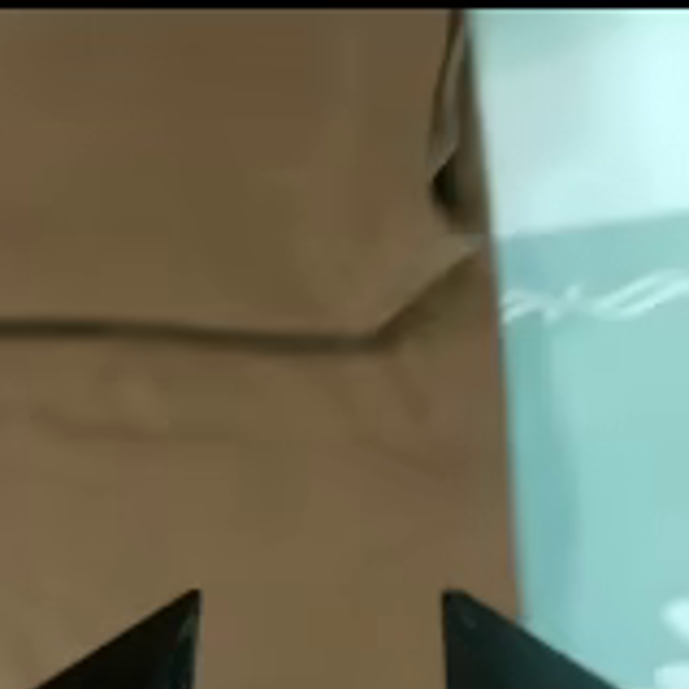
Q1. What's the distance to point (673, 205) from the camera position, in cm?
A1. 23.9

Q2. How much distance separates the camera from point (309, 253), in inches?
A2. 11.0

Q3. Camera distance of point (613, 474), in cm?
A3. 26.7

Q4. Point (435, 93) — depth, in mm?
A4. 251

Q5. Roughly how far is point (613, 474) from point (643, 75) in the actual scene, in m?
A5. 0.101

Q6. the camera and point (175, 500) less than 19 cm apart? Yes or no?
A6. no

